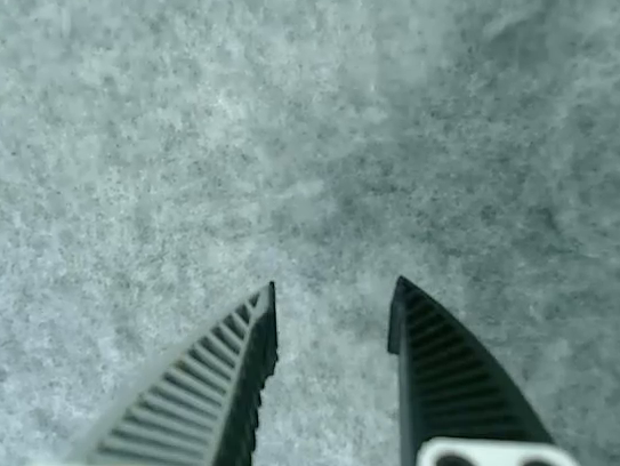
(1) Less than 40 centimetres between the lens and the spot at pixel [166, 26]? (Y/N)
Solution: Y.
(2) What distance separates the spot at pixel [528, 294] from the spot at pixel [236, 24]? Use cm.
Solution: 10.8 centimetres.
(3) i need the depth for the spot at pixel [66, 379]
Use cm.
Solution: 16.6 centimetres.
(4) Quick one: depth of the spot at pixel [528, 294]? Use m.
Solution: 0.138 metres.
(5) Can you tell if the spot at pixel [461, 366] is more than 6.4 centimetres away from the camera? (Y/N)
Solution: Y.
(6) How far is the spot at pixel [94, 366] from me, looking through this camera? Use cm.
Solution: 16.4 centimetres.
